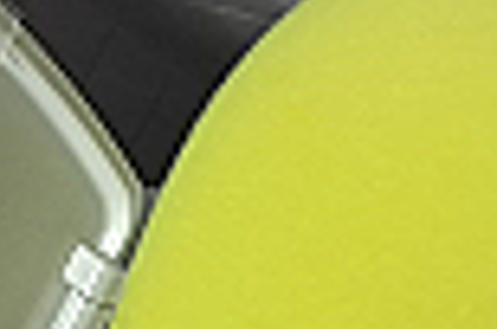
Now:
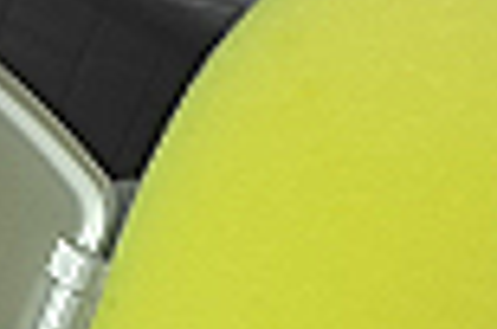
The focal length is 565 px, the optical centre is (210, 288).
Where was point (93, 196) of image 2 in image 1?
[121, 201]
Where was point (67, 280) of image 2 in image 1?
[84, 287]
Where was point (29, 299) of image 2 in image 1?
[39, 306]
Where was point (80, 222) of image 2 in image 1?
[104, 227]
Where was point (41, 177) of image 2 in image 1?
[68, 177]
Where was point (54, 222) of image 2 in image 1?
[76, 228]
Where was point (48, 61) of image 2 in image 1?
[57, 67]
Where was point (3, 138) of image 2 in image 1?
[33, 132]
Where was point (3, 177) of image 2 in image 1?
[28, 173]
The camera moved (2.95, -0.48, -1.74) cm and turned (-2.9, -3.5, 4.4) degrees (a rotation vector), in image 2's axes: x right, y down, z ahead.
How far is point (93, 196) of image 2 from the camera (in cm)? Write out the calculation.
Same point in image 1: (121, 201)
Lens distortion: small
Without the rotation = (121, 201) rotated by (2.9, 3.5, -4.4) degrees = (148, 178)
Disparity in x = 148 - 93 = 55 px
Pixels from centre = 148 - 210 = -62 px
Depth = (focal length * move right - pixels from centre * move ahead) / disparity = (565 * 2.95 - (-62) * (-1.74)) / 55 = (1666.75 - 107.88) / 55 = 1558.87 / 55 = 28.3 cm
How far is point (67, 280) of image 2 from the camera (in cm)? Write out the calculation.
Same point in image 1: (84, 287)
Lens distortion: small
Without the rotation = (84, 287) rotated by (2.9, 3.5, -4.4) degrees = (119, 267)
Disparity in x = 119 - 67 = 52 px
Pixels from centre = 119 - 210 = -91 px
Depth = (focal length * move right - pixels from centre * move ahead) / disparity = (565 * 2.95 - (-91) * (-1.74)) / 52 = (1666.75 - 158.34) / 52 = 1508.41 / 52 = 29.0 cm
